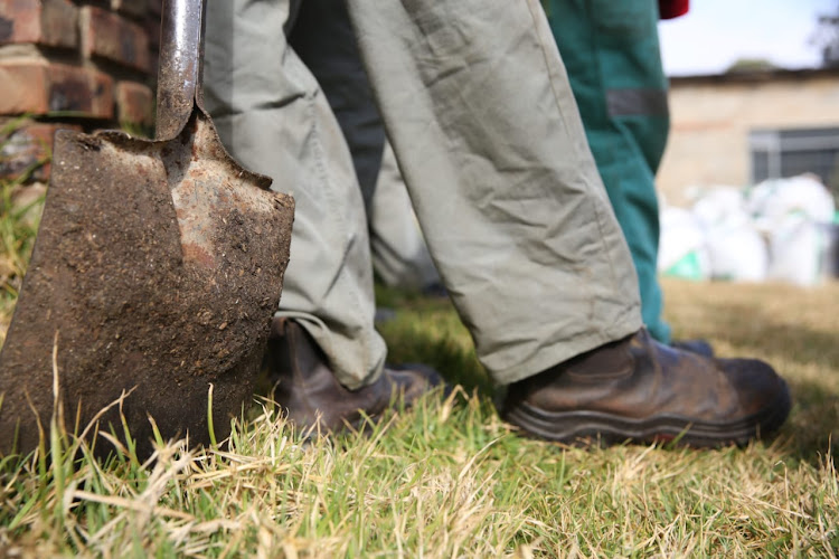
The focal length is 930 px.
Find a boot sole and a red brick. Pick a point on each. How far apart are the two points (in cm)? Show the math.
Boot sole: at (648, 426), depth: about 98.5 cm
Red brick: at (114, 38), depth: about 127.3 cm
Offset across the image: about 82.3 cm
Depth offset = 127.3 - 98.5 = 28.8 cm
Distance = sqrt(offset across the image^2 + depth offset^2) = sqrt(82.3^2 + 28.8^2) = 87.2 cm
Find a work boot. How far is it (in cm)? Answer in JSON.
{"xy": [649, 398], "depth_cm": 98.0}
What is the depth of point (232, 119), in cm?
91.5
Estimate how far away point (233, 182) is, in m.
0.819
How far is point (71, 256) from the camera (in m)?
0.723
